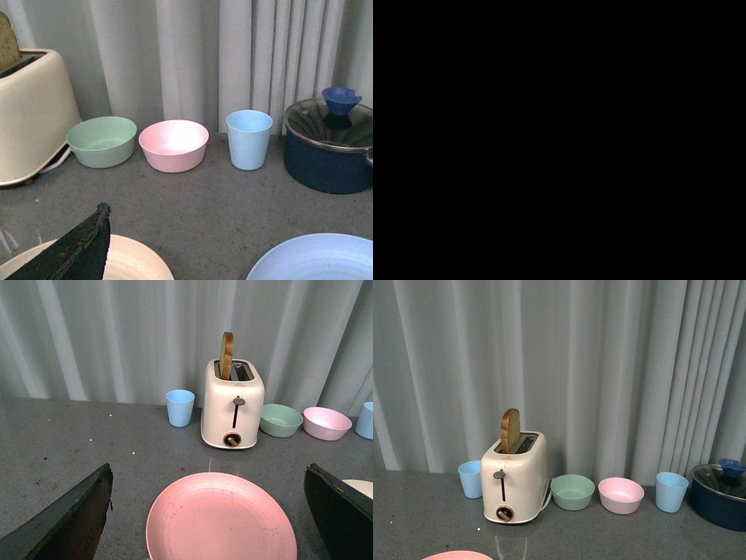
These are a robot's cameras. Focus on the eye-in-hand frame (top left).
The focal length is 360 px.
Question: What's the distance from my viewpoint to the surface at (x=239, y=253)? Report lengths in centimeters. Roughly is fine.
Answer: 43 cm.

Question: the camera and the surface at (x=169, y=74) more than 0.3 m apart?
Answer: Yep

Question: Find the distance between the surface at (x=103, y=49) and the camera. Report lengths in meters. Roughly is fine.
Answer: Depth: 0.64 m.

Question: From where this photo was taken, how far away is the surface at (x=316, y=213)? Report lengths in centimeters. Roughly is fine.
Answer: That's 49 cm.

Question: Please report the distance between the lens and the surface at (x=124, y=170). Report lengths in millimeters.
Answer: Estimated at 600 mm.

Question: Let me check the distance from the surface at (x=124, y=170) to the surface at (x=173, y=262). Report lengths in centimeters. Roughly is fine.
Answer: 21 cm

